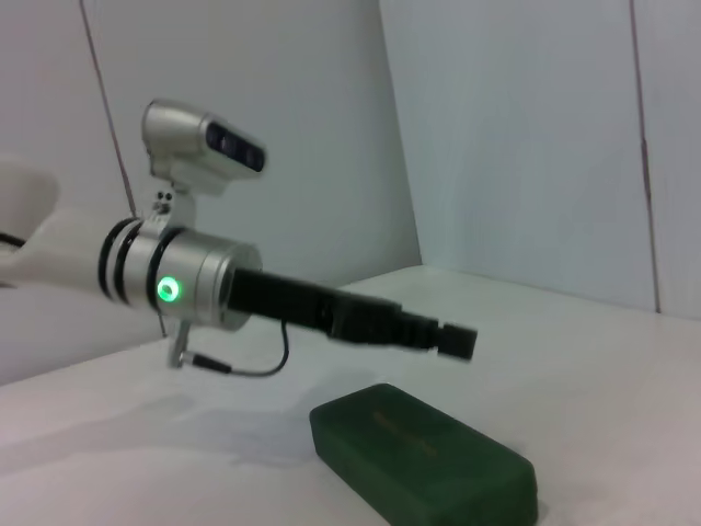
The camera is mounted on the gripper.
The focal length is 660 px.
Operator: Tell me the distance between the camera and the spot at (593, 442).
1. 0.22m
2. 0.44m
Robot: 2. 0.44m
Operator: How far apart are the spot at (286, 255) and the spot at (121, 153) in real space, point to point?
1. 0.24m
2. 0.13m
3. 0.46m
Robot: 1. 0.24m
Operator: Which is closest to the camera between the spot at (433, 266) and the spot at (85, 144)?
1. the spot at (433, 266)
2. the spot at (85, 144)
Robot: 2. the spot at (85, 144)
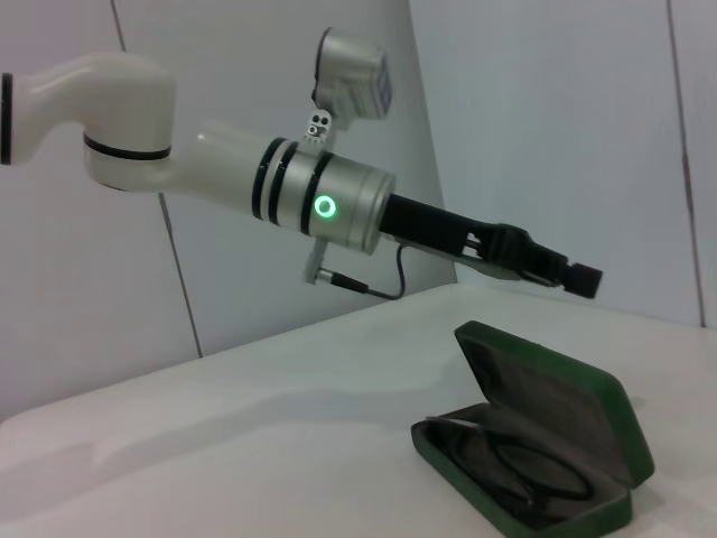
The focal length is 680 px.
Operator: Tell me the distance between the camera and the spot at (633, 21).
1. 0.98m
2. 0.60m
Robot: 2. 0.60m
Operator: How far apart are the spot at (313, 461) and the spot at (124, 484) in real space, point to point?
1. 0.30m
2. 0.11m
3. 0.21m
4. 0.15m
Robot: 4. 0.15m
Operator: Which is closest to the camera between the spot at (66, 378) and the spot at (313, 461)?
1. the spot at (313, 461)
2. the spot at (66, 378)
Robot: 1. the spot at (313, 461)
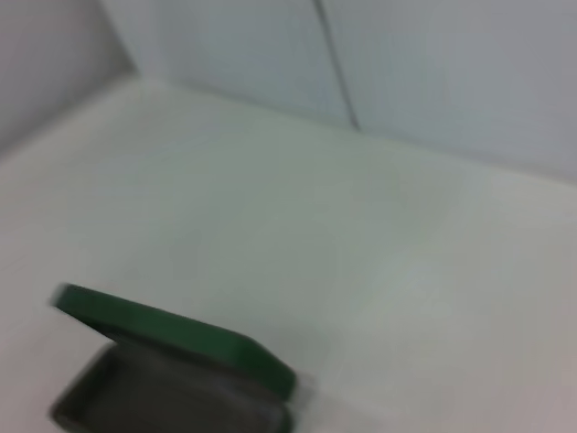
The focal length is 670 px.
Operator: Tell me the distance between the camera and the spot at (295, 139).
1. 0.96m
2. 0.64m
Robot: 2. 0.64m
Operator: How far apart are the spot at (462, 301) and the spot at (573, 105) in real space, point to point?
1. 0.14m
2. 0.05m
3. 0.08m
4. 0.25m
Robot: 1. 0.14m
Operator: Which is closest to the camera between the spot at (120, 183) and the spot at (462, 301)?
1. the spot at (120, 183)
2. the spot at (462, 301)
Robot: 2. the spot at (462, 301)
